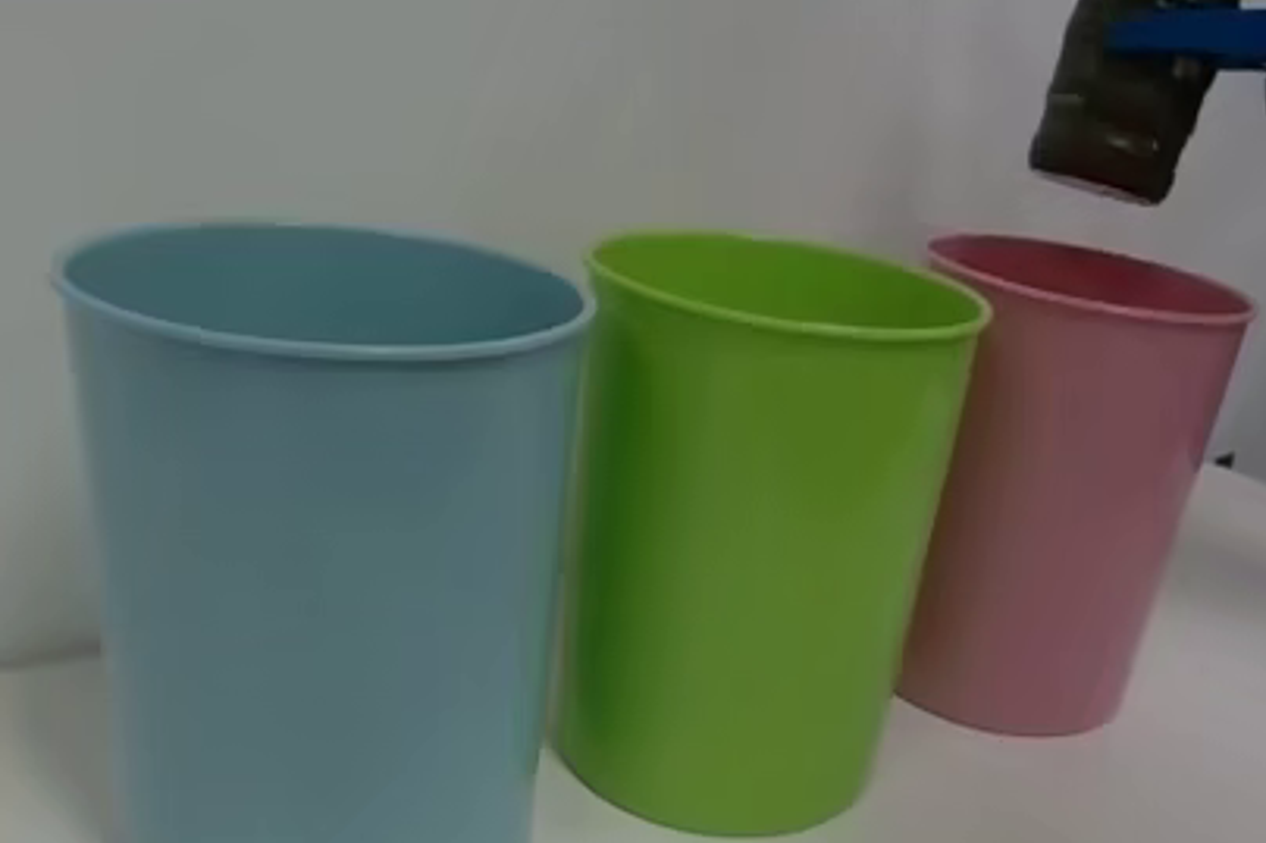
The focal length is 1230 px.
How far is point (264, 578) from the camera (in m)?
0.35
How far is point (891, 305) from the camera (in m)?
0.53
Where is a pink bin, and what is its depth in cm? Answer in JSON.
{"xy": [1082, 430], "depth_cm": 51.8}
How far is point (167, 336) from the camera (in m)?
0.32
